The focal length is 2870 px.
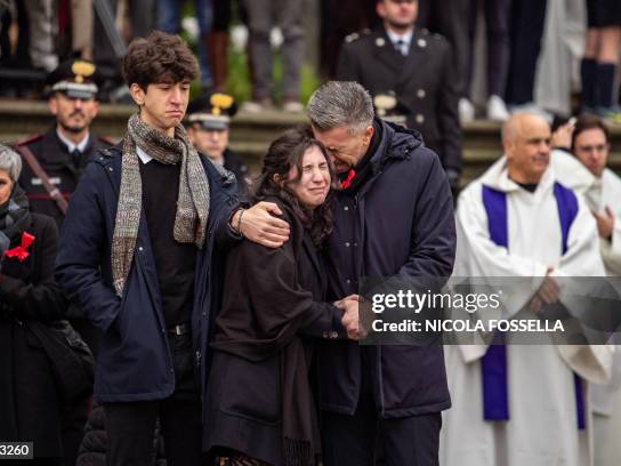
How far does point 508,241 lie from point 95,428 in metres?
3.00

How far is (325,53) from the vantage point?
78.5 feet

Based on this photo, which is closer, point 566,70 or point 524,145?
point 524,145

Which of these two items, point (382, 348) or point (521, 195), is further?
point (521, 195)

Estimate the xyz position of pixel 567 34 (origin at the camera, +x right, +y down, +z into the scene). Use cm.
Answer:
(215, -165, 2393)

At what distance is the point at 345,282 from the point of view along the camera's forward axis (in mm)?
11454

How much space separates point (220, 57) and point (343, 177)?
436 inches

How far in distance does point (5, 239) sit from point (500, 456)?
370 cm

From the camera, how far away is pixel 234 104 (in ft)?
55.1

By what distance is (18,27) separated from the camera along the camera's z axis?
807 inches

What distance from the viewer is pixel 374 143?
11.6 metres

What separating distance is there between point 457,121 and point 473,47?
14.6ft

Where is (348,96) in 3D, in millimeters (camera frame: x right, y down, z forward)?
(152, -543, 11415)

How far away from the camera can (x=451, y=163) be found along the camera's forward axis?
18271 millimetres

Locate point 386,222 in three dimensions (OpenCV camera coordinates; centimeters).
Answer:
(30, -4, 1151)

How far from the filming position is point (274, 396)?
425 inches

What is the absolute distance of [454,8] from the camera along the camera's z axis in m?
21.1

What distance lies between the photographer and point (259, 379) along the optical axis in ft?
35.4

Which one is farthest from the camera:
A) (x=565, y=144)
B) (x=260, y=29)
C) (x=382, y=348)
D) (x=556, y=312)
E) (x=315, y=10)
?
(x=315, y=10)

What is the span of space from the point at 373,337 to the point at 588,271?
12.0ft

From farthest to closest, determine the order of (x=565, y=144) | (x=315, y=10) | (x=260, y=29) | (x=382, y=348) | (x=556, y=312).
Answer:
(x=315, y=10), (x=260, y=29), (x=565, y=144), (x=556, y=312), (x=382, y=348)

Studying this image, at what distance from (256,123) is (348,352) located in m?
9.35

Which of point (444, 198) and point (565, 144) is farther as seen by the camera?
point (565, 144)
